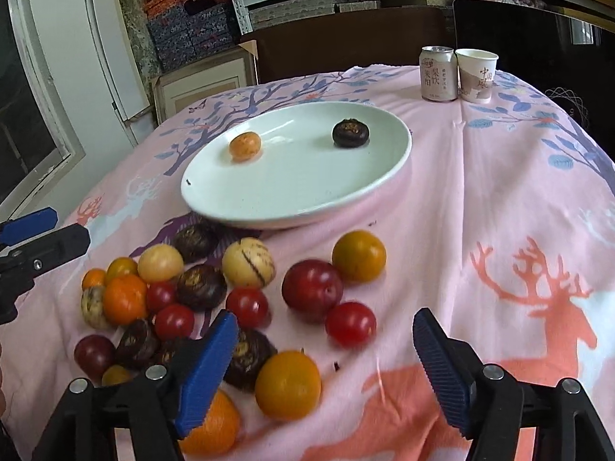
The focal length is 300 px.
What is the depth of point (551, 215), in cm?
20.8
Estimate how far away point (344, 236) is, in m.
0.202
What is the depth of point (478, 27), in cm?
79.5
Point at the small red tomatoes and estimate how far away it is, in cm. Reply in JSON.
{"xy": [351, 323], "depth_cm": 16.3}
